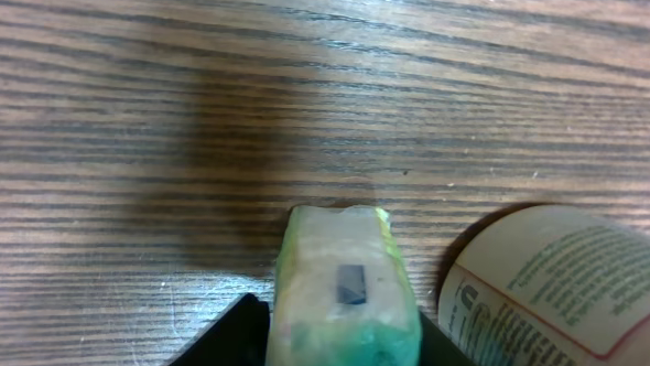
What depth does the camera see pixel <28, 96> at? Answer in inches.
roughly 3.3 in
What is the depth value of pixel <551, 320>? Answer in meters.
roughly 0.077 m
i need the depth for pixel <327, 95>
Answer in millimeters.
roughly 95 mm
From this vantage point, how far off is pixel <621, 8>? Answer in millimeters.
roughly 101 mm
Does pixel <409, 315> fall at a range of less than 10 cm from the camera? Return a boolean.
true
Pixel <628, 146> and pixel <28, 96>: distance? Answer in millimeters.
roughly 172 mm
